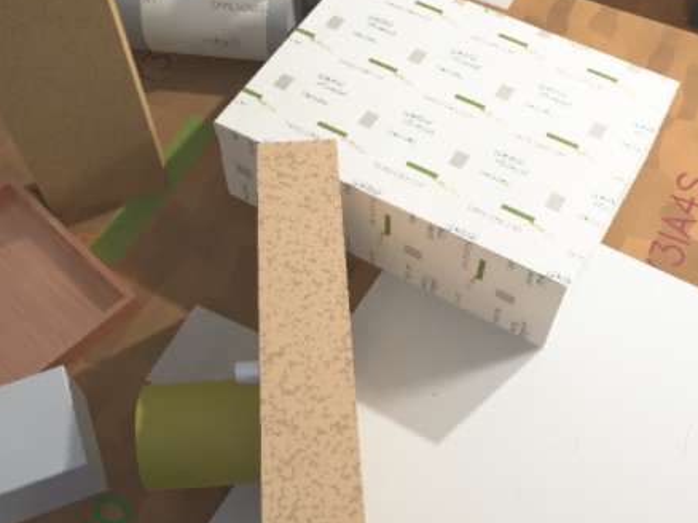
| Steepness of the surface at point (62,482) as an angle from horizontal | 89° |
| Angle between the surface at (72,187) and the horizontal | 90° |
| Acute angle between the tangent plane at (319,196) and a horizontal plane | 0° |
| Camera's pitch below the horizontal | 57° |
